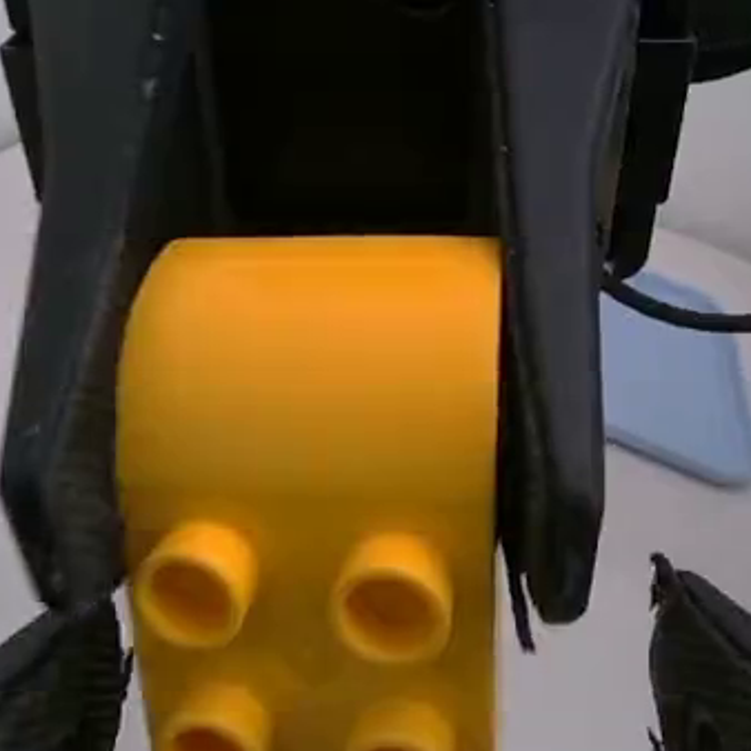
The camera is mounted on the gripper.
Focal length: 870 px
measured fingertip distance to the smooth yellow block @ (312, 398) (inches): 1.6
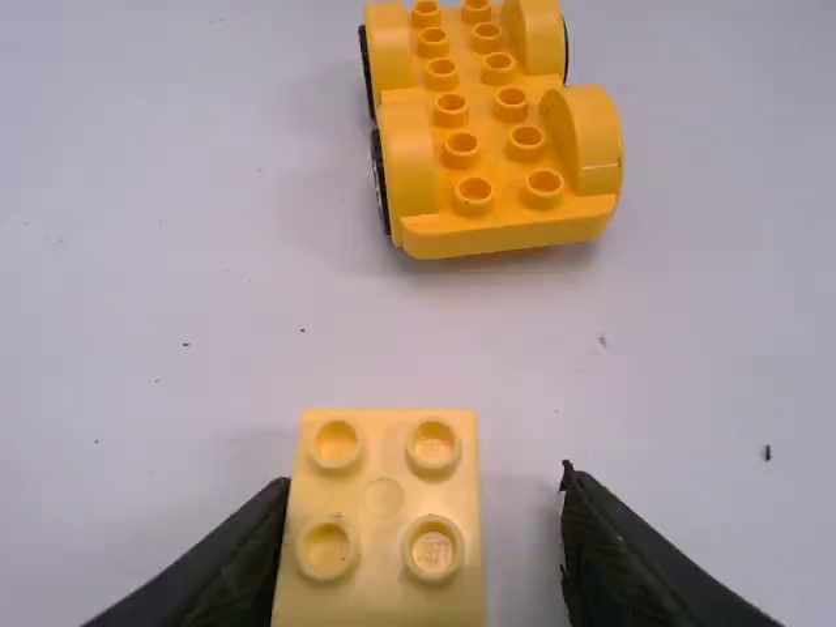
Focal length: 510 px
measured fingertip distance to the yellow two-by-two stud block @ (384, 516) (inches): 0.7
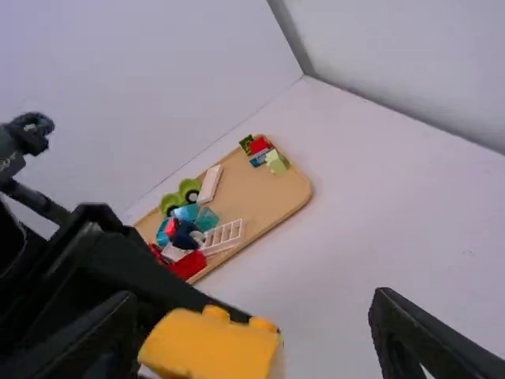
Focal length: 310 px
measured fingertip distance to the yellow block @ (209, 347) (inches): 0.9
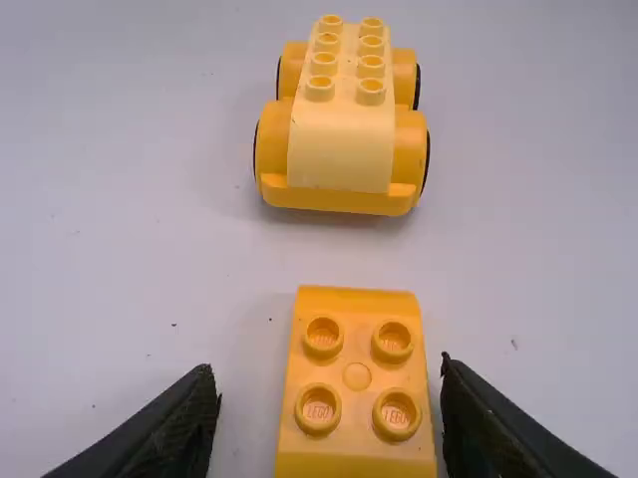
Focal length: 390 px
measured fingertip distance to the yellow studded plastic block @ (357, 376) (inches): 0.5
